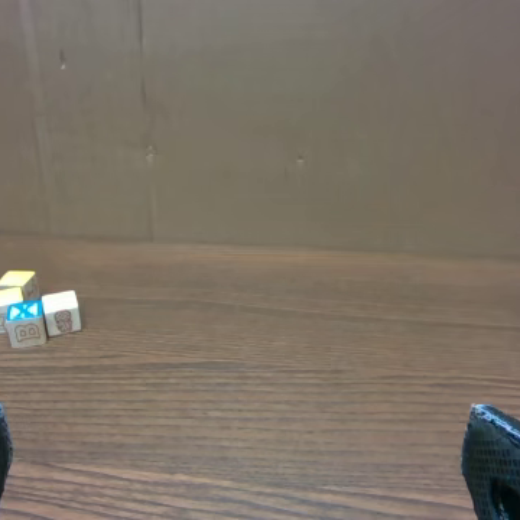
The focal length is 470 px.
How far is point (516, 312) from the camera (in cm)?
49.1
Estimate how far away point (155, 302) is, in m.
0.500
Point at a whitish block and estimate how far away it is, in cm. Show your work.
Pixel: (59, 304)
Edges: (58, 294), (65, 332)
Span in the image = √((65 − 58)² + (332 − 294)²) = 39 px
Physical span ≈ 3.7 cm
Distance from the camera = focal length × physical span ÷ span in the image = 470 × 3.7 ÷ 39 = 44.6 cm
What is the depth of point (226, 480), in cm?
30.0
